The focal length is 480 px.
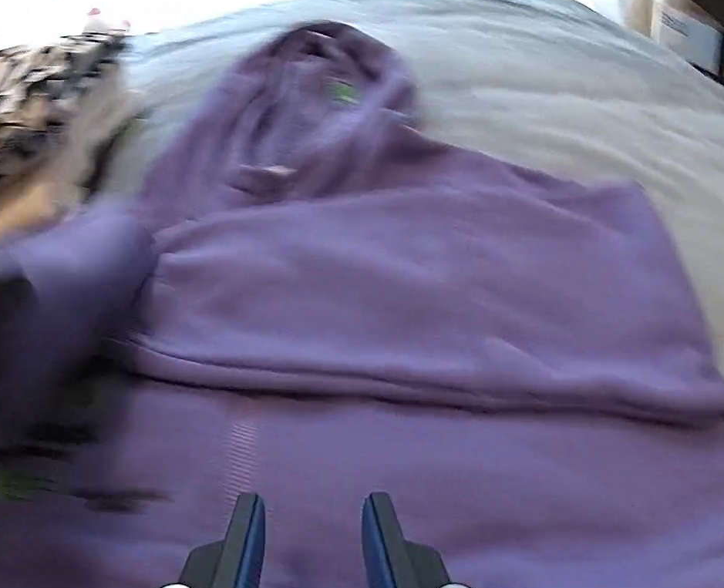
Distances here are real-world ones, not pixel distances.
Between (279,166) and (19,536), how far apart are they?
0.983 feet

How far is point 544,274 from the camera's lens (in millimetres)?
260

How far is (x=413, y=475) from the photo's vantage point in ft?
0.591

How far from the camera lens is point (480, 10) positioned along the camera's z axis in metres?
0.708

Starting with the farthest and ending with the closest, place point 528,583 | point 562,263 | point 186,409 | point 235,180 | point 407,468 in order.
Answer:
1. point 235,180
2. point 562,263
3. point 186,409
4. point 407,468
5. point 528,583

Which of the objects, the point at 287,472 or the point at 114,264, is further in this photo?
the point at 114,264

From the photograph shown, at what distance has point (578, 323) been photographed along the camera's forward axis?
232mm

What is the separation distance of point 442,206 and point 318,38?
302 millimetres

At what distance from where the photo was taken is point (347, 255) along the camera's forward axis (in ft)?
0.874

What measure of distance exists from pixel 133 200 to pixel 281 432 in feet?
0.813

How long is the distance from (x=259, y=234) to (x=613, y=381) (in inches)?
8.52

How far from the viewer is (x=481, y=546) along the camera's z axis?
0.510 feet

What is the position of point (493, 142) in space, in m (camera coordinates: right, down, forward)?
(0.113, -0.132, 0.382)

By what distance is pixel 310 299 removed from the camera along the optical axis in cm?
24.8

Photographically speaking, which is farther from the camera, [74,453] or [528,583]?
[74,453]

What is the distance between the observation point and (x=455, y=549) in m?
0.155

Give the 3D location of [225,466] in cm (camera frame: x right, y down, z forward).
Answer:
(-5.9, 7.5, 19.0)

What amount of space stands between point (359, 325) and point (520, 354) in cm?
8.0

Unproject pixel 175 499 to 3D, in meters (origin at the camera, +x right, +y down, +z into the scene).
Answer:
(-0.081, 0.088, 0.179)

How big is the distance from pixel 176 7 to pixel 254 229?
1.121m

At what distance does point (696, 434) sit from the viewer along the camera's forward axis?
180mm

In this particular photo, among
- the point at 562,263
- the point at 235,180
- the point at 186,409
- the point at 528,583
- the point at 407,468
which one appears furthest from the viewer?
the point at 235,180

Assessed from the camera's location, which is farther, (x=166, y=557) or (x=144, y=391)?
(x=144, y=391)
